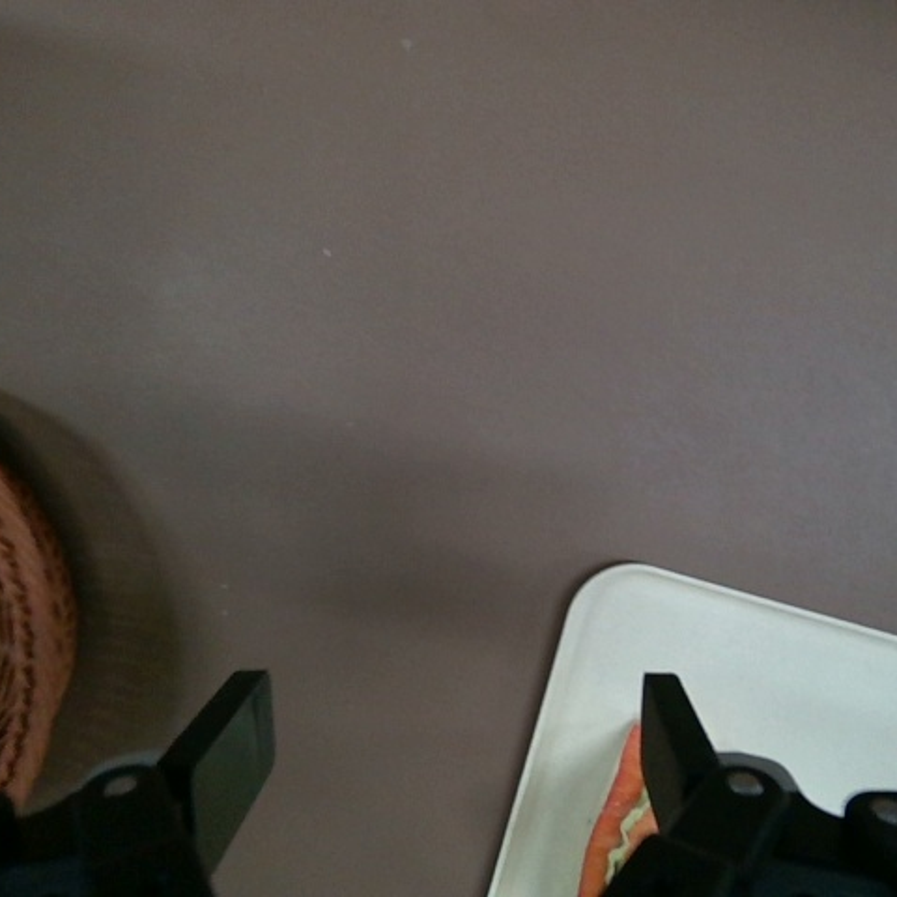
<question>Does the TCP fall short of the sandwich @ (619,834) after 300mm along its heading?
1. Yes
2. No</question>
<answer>2</answer>
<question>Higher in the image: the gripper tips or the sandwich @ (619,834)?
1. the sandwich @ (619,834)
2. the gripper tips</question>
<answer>2</answer>
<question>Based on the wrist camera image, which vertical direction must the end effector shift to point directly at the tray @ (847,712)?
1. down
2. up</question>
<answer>1</answer>
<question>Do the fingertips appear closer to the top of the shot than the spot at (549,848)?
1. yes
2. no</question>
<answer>1</answer>
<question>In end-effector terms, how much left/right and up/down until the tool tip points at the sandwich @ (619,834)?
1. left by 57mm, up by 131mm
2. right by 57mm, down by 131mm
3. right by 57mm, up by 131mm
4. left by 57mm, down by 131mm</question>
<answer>2</answer>
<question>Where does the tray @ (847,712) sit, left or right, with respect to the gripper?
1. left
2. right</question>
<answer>2</answer>
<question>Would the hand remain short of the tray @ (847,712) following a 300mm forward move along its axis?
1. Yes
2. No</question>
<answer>2</answer>
